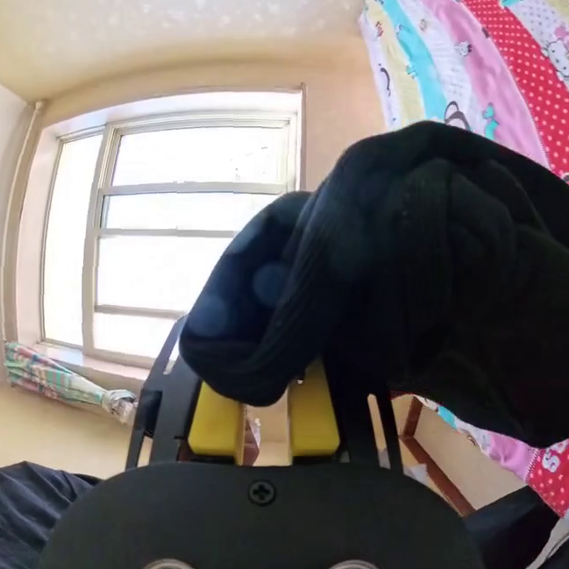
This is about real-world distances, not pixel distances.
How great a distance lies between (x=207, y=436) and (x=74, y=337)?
200.3 cm

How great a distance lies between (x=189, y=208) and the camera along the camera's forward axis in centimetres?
142.5

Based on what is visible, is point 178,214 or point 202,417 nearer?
point 202,417

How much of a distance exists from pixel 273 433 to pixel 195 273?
1041 millimetres

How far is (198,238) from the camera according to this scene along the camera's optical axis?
1416mm

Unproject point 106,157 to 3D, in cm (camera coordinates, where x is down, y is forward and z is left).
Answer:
(-95.4, 135.5, 125.1)

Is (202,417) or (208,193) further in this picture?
(208,193)

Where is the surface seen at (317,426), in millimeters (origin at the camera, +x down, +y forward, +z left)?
(40, 63, -10)

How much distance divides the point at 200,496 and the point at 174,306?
152.4cm

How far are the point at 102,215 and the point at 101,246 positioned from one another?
0.746 feet

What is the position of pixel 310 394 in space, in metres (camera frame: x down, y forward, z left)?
(0.034, 0.072, -0.009)

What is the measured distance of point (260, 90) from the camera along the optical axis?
3.969ft

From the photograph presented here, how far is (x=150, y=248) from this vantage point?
1409mm

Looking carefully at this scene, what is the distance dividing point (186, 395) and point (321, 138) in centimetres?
146.2

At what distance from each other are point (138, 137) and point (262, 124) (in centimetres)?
91.4

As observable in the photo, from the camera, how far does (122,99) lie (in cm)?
116.7

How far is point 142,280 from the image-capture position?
140.5 cm

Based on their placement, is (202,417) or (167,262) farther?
(167,262)

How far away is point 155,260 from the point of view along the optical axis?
1.410 m

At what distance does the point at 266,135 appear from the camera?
1467mm

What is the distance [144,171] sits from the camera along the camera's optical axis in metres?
1.425
